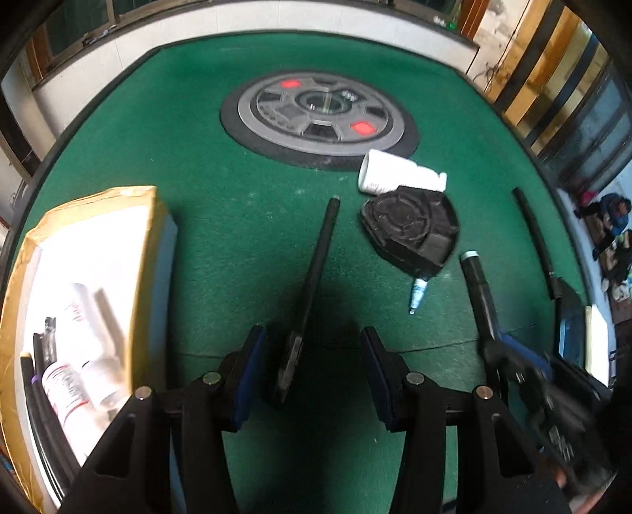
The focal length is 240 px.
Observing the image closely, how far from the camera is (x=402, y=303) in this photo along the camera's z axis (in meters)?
0.151

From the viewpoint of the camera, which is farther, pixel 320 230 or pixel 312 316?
pixel 320 230

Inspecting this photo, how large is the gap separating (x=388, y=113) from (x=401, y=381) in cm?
28.3

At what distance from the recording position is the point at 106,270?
107mm

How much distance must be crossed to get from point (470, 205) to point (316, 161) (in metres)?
0.155

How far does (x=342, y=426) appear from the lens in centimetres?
11.7

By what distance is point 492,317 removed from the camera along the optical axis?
0.459 ft

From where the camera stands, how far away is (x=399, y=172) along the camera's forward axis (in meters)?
0.158

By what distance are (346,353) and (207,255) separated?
10.6 centimetres

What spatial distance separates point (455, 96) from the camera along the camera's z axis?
12.70 inches

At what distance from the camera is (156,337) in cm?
10.4

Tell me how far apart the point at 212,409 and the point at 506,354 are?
6.80 inches

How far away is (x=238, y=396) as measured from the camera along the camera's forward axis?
72 millimetres

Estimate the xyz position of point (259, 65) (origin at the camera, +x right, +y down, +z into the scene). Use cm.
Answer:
(-8.3, -30.8, 26.8)

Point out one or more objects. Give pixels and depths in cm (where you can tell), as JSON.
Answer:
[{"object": "white bottle", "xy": [391, 174], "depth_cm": 15.8}, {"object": "green felt table", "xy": [198, 158], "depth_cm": 17.9}, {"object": "pale pen", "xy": [417, 296], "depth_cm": 15.0}, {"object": "long black rod", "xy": [316, 269], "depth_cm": 15.0}, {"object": "box", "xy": [91, 253]}, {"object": "grey round hub", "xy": [316, 114], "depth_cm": 21.6}]

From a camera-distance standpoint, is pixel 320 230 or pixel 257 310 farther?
pixel 320 230

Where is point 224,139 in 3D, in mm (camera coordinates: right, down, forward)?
(-82, -118, 191)

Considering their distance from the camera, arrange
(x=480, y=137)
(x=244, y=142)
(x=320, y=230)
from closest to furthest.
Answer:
1. (x=320, y=230)
2. (x=244, y=142)
3. (x=480, y=137)
